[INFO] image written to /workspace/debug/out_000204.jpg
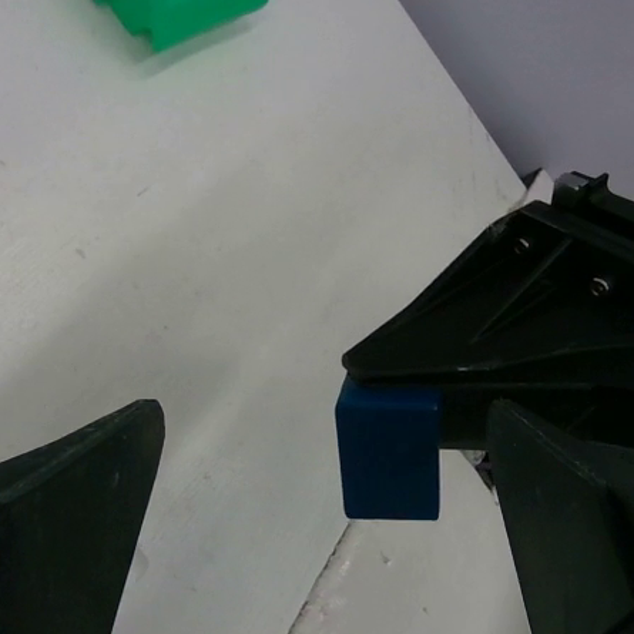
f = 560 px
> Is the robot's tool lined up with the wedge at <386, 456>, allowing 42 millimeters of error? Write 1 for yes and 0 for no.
1
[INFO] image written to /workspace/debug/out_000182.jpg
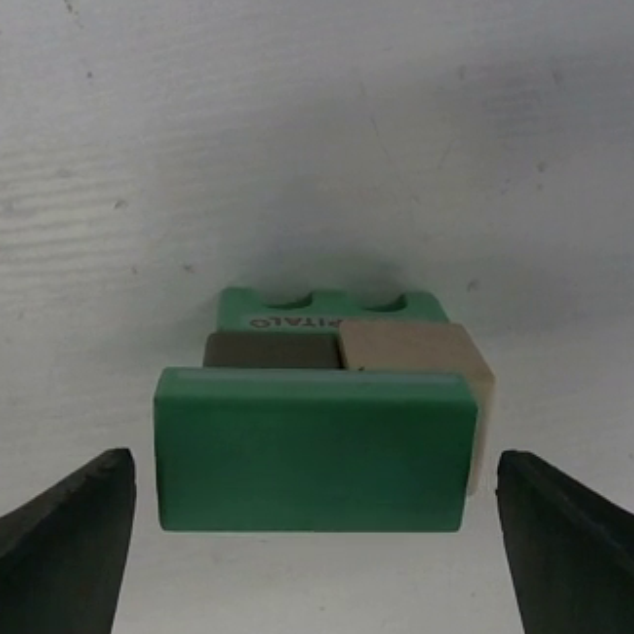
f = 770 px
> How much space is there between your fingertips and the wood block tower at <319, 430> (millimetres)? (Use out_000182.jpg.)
Approximately 7 millimeters
